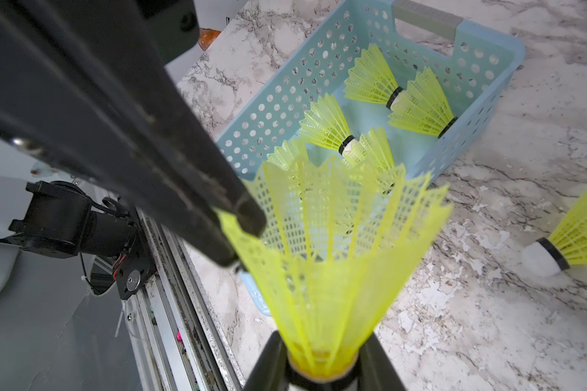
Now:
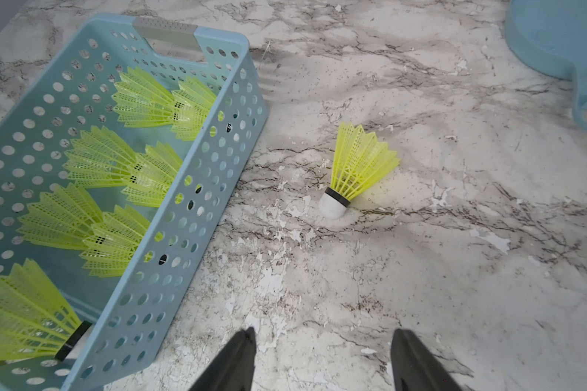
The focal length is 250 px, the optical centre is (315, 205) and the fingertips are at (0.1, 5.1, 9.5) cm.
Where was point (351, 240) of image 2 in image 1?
[547, 306]
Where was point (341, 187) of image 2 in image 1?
[563, 243]
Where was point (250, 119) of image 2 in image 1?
[474, 127]
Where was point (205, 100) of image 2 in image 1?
[433, 95]
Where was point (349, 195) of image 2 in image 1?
[570, 257]
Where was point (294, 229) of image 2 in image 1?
[477, 259]
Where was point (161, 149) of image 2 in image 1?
[378, 133]
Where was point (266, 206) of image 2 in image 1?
[453, 222]
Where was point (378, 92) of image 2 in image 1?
out of view
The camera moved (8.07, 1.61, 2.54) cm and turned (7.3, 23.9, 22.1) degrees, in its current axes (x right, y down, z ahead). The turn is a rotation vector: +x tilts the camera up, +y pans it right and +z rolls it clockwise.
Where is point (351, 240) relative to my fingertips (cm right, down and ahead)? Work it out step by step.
Same point in image 1: (547, 306)
Lens distortion: small
With the camera's turn undone = (547, 306) rotated by (-7.3, -23.9, -22.1) degrees = (426, 255)
Parallax in x = 426 − 351 = 75 px
Pixels from centre = 426 − 315 = 111 px
Depth = (focal length × move right − pixels from centre × move ahead) ÷ parallax = (250 × 8.07 − 111 × 2.54) ÷ 75 = (2017.5 − 281.94) ÷ 75 = 1735.56 ÷ 75 = 23.1 cm
Right of the camera ≈ 3.3 cm
Down from the camera ≈ 3.1 cm
Offset = (right, down, depth) − fingertips = (3.3, 3.1, 23.1) − (0.1, 5.1, 9.5) = (3.2, -2.0, 13.6) cm
Would the fingertips close on that exact spot? no
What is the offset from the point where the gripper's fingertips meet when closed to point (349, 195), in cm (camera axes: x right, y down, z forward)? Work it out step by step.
Same point in image 1: (570, 257)
Lens distortion: small
With the camera's turn undone = (570, 257) rotated by (-7.3, -23.9, -22.1) degrees = (423, 213)
Parallax in x = 423 − 349 = 74 px
Pixels from centre = 423 − 315 = 108 px
Depth = (focal length × move right − pixels from centre × move ahead) ÷ parallax = (250 × 8.07 − 108 × 2.54) ÷ 74 = (2017.5 − 274.32) ÷ 74 = 1743.18 ÷ 74 = 23.6 cm
Right of the camera = (x − centre x) × depth ÷ focal length = (349 − 315) × 23.6 ÷ 250 = 3.2 cm
Down from the camera = (y − centre y) × depth ÷ focal length = (195 − 205) × 23.6 ÷ 250 = -0.9 cm
Offset = (right, down, depth) − fingertips = (3.2, -0.9, 23.6) − (0.1, 5.1, 9.5) = (3.1, -6.0, 14.1) cm
Would the fingertips close on that exact spot? no
